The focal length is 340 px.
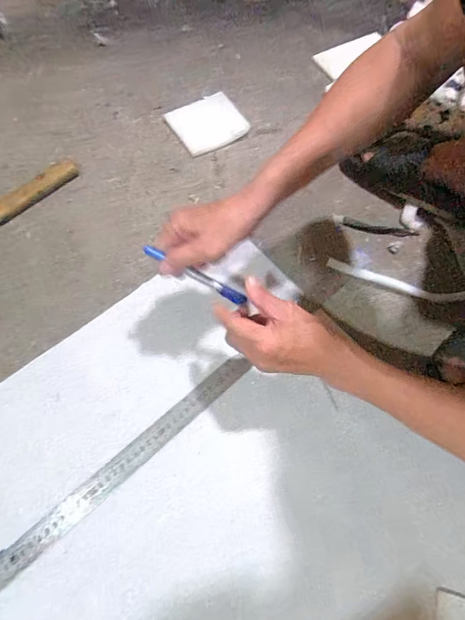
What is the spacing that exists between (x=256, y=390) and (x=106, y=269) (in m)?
0.291

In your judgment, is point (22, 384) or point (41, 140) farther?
point (41, 140)

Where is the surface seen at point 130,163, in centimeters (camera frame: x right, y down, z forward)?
(-18.5, -26.6, 60.2)

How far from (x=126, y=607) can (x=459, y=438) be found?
1.263ft

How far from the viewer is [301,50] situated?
2.356 ft

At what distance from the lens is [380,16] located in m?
0.787

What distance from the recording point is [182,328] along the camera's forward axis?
490 mm

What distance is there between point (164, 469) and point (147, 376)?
0.383 ft

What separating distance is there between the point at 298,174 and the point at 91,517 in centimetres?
45.2

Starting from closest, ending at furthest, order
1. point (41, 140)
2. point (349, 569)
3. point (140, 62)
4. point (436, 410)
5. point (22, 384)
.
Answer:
1. point (436, 410)
2. point (349, 569)
3. point (22, 384)
4. point (41, 140)
5. point (140, 62)

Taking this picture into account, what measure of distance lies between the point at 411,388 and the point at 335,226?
31.9cm

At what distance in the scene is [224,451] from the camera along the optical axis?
1.451 ft

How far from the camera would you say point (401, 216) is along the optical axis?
0.568m

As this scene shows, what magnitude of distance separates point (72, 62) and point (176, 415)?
719 millimetres

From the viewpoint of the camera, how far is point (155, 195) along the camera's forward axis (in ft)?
1.886

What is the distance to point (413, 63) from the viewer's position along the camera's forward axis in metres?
0.305

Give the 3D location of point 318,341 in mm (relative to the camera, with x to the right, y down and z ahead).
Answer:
(86, 30, 343)

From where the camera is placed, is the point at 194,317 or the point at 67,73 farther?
the point at 67,73

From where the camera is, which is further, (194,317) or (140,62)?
(140,62)

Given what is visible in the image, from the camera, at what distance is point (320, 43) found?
73.1 centimetres

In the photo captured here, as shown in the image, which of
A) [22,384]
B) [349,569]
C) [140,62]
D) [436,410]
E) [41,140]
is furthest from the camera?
[140,62]

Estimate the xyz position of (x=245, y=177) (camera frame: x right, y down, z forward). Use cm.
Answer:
(2.2, -23.5, 58.8)

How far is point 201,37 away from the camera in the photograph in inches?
28.32
